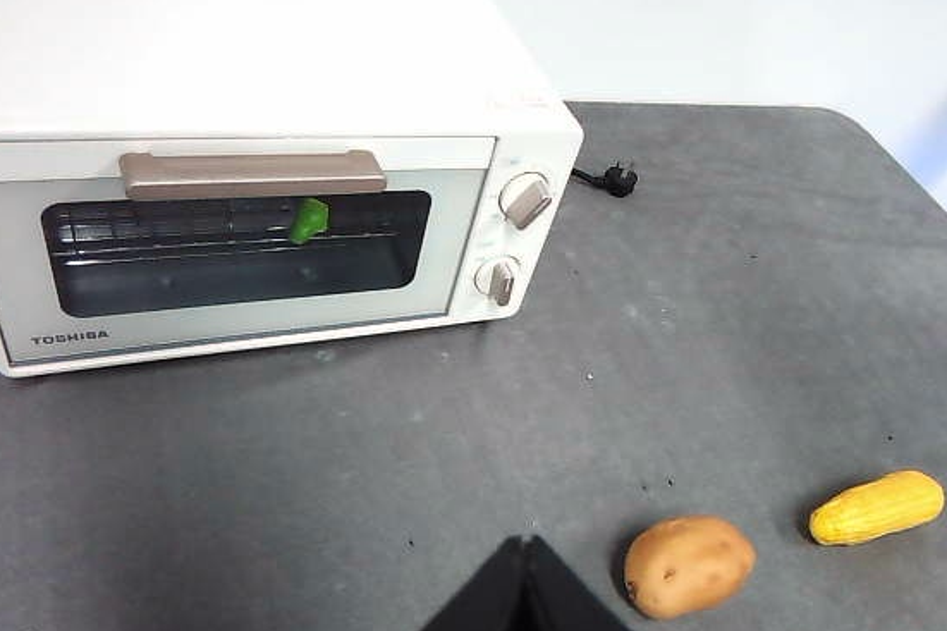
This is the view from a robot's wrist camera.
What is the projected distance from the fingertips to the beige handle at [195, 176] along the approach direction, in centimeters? Approx. 29.7 cm.
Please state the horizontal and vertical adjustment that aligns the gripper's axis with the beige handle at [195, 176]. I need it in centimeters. Left 16.6 cm, then up 4.1 cm.
